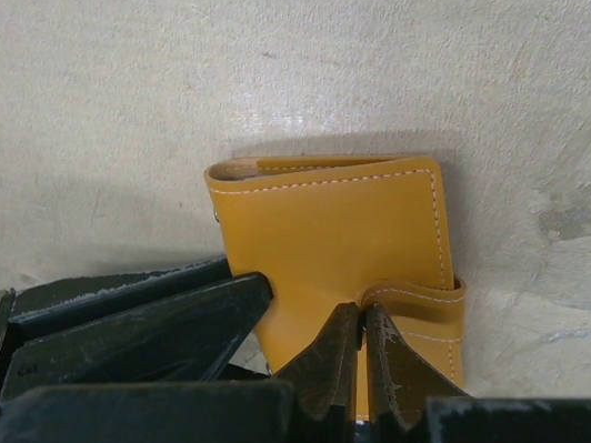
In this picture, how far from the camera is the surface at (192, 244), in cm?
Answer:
Depth: 19.6cm.
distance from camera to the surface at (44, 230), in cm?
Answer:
I'd say 22.6cm.
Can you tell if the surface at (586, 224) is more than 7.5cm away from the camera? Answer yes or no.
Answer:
yes
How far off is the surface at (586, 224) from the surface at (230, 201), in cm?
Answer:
About 10.7cm.
